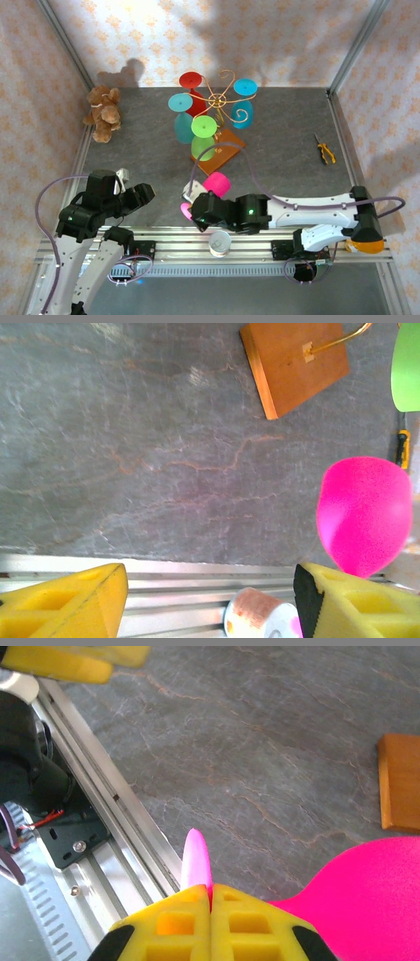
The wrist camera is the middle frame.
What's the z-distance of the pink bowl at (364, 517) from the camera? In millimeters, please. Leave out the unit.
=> 219
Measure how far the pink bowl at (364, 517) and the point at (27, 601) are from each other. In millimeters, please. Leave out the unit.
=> 237
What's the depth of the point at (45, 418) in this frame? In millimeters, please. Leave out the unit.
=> 209
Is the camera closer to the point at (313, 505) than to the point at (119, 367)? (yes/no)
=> No
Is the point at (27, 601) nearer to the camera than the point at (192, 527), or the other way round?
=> point at (27, 601)
